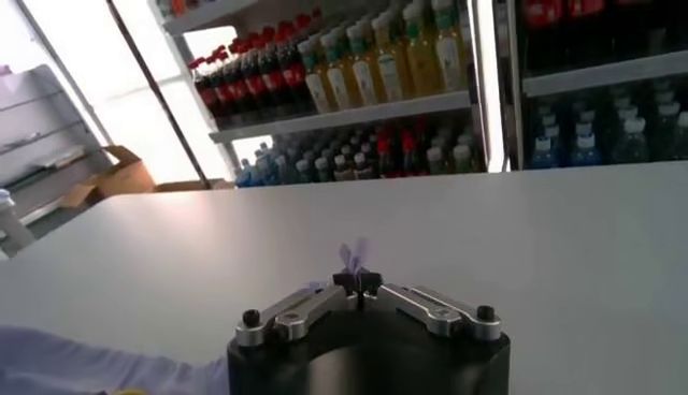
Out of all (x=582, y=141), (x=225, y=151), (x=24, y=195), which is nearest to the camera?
(x=582, y=141)

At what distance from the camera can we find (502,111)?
72.2cm

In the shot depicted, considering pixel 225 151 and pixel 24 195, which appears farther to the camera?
pixel 24 195

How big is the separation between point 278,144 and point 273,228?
3.276 ft

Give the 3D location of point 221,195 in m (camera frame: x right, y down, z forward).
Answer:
(-0.185, -0.009, 0.521)

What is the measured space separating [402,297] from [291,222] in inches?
8.90

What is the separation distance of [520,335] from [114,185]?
8.906ft

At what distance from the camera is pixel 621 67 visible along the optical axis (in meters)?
0.650

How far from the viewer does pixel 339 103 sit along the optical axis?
0.970m

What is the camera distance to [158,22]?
1.867 meters

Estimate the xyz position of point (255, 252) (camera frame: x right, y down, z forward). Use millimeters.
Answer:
(-95, 52, 365)

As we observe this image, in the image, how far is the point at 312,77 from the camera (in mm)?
959

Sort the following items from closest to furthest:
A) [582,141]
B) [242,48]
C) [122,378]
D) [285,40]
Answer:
[122,378] → [582,141] → [285,40] → [242,48]

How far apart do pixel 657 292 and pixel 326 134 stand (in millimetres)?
1140

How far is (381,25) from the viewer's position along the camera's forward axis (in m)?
0.828

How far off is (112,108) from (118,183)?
1.870 feet

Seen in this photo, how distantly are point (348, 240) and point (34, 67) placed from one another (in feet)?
11.077

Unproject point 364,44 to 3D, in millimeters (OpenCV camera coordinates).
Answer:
(41, -385, 870)

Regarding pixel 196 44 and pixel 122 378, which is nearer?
pixel 122 378

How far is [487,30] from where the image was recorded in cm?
62.3

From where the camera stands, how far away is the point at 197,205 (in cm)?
52.3

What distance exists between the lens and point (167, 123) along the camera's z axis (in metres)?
2.343

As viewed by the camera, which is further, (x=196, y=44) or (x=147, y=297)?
(x=196, y=44)
